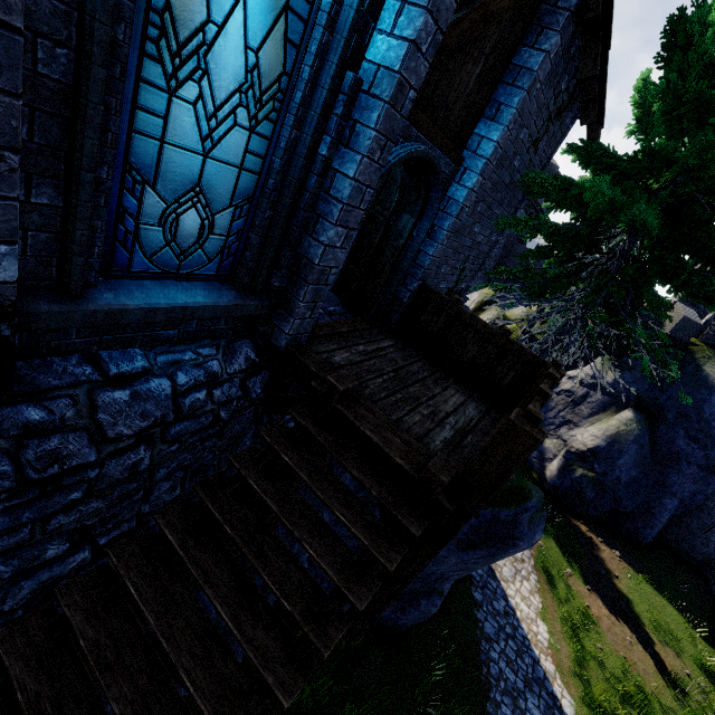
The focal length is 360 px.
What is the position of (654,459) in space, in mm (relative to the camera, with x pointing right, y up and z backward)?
(16594, -5719, -20000)

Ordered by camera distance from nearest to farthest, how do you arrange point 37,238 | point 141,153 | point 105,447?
point 37,238, point 141,153, point 105,447

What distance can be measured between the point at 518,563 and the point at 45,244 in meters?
17.6

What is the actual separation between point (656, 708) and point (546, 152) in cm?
1820

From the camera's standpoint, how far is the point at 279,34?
279 cm

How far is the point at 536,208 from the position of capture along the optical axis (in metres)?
35.5

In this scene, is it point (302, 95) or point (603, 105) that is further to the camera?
point (603, 105)

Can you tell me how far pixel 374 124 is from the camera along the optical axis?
346 centimetres

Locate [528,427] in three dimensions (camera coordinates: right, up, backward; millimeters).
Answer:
(1545, -629, -3221)

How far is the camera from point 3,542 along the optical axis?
2775 mm

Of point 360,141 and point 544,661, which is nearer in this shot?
point 360,141

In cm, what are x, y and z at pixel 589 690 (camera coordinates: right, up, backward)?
(752, -1081, -1159)

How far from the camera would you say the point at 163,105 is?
251cm

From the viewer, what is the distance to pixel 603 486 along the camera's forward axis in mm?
19766

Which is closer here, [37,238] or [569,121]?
[37,238]

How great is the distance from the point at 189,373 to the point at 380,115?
319 cm

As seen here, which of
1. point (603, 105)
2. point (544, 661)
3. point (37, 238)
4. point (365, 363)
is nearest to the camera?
point (37, 238)

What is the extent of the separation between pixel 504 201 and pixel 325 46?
23.2 ft

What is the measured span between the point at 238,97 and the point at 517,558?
1755 cm

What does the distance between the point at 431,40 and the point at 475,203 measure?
4.61 metres

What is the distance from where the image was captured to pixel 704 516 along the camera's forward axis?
2025cm

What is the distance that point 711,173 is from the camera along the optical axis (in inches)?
226

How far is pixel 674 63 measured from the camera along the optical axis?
19.6ft
